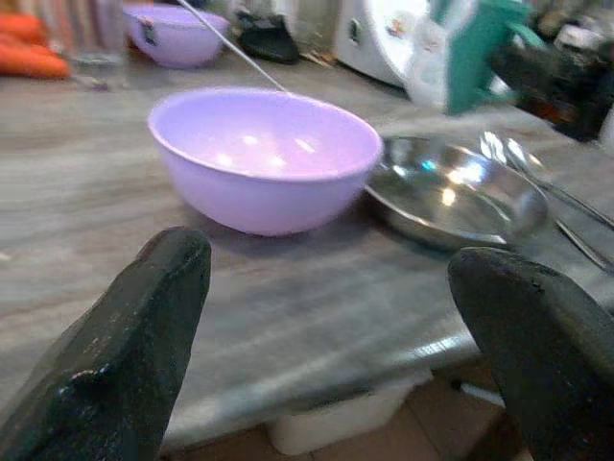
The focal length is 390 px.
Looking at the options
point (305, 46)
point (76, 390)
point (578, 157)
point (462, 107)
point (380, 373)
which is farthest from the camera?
point (305, 46)

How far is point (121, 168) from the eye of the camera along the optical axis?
0.302m

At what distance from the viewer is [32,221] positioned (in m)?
0.236

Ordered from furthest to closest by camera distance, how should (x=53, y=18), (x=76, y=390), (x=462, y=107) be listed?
(x=53, y=18) → (x=462, y=107) → (x=76, y=390)

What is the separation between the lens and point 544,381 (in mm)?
70

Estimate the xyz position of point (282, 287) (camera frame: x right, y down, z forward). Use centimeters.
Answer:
(-1.7, 3.3, 22.0)

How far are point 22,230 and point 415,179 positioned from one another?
0.289m

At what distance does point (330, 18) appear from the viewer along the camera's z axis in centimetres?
73.5

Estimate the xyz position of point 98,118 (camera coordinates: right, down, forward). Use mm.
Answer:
(-209, -109, 377)

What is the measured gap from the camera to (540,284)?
0.074m

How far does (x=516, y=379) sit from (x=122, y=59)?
495mm

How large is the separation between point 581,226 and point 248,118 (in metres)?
0.294

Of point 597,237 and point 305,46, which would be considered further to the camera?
point 305,46

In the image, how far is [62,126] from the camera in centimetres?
35.1

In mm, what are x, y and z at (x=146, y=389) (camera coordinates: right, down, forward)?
(-28, 27, 65)

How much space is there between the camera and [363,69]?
649 millimetres

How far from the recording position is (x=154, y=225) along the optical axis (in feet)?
0.819

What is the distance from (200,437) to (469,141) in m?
0.443

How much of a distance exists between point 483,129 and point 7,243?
1.749ft

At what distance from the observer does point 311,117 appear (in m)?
0.300

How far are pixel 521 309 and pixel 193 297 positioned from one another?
0.069 metres

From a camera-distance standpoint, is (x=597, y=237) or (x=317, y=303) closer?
(x=317, y=303)
